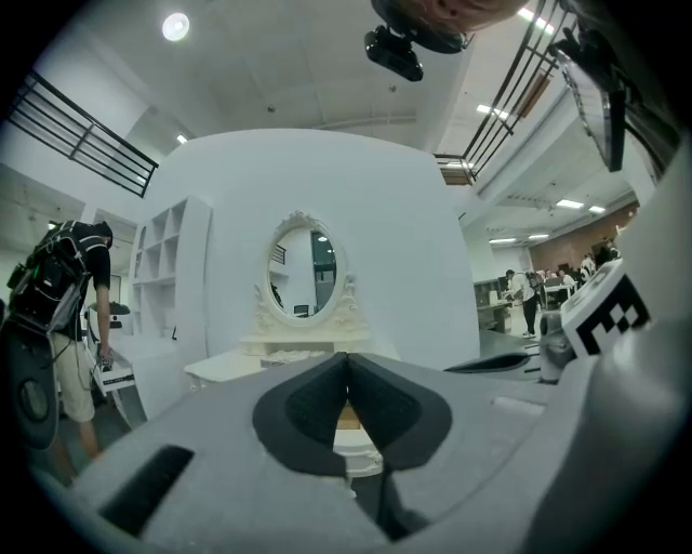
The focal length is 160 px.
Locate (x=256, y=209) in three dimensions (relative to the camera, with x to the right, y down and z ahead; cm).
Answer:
(-69.4, -50.3, 111.5)

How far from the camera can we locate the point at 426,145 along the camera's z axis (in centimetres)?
357.1

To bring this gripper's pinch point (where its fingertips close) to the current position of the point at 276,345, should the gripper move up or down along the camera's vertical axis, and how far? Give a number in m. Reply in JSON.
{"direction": "down", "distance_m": 0.328}

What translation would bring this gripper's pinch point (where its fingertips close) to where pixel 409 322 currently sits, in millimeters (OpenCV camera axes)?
(346, 222, 762)

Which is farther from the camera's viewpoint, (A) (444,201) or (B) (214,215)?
(B) (214,215)

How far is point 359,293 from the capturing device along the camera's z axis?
932 mm

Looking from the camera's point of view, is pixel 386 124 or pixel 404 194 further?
pixel 386 124

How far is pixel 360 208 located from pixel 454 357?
1100mm

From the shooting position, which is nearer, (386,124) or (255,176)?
(255,176)

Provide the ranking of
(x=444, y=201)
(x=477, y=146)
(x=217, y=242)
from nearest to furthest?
(x=444, y=201) < (x=217, y=242) < (x=477, y=146)

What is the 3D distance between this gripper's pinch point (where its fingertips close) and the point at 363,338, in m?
0.700

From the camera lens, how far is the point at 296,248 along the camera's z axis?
1029 millimetres

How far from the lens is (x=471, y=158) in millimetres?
2654

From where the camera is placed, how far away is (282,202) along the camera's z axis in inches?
43.06

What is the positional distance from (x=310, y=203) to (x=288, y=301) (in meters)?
0.675

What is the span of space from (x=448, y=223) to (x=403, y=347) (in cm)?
83.9

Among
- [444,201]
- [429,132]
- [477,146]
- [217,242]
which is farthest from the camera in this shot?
[429,132]

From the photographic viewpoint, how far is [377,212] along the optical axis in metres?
1.005

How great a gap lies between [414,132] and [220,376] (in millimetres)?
5947

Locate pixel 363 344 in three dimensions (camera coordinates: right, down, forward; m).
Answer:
(0.081, 0.335, 0.740)

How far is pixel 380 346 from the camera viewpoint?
0.864 m

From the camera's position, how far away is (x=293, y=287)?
991 mm

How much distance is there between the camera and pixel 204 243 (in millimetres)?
1096

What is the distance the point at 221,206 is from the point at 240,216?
0.313 metres

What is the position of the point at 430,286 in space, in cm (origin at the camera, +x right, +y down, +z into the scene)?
(49.4, 6.9, 89.6)

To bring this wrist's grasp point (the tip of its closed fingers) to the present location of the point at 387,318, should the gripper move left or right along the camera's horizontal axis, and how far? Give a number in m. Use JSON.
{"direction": "right", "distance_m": 0.222}

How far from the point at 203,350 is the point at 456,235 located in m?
2.004
